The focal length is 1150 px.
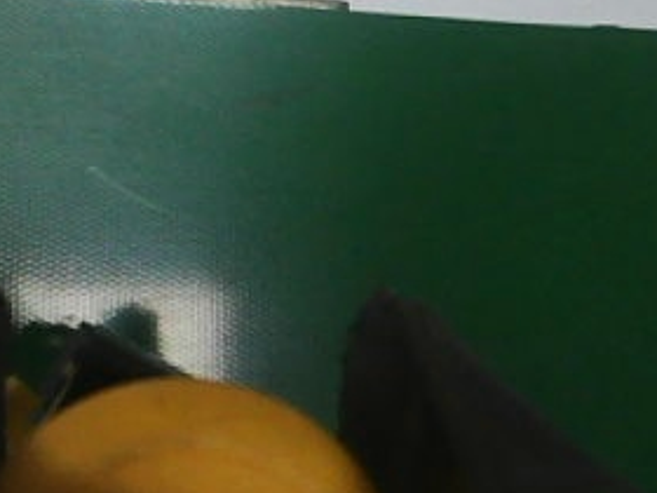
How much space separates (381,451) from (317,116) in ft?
0.30

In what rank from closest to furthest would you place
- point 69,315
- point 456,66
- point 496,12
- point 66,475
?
point 66,475
point 69,315
point 456,66
point 496,12

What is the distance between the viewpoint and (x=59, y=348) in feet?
0.61

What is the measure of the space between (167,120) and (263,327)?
0.127ft

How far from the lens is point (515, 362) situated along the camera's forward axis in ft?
0.69

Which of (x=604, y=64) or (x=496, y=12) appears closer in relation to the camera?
(x=604, y=64)

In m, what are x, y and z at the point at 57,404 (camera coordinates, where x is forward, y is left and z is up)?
(0.148, 0.035, -0.020)

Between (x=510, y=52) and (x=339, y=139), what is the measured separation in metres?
0.04

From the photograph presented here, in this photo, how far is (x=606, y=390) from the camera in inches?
8.54

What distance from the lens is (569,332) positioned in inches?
8.48

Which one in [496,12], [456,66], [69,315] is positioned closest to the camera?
[69,315]

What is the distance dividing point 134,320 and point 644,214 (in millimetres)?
96

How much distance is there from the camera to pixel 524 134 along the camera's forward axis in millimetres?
215

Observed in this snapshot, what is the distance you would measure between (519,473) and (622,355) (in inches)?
5.16

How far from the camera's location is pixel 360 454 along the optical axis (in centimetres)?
12.9

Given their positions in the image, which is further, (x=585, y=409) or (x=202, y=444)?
(x=585, y=409)

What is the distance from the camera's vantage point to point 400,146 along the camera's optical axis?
0.21 metres

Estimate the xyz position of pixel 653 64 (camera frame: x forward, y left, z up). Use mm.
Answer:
(224, -61, 35)

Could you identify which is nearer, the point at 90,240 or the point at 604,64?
the point at 90,240

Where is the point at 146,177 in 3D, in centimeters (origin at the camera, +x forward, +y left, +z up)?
(19.3, 3.1, 1.1)

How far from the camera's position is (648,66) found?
0.734 ft

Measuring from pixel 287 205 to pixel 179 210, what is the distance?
0.75 inches

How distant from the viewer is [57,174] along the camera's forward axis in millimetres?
188
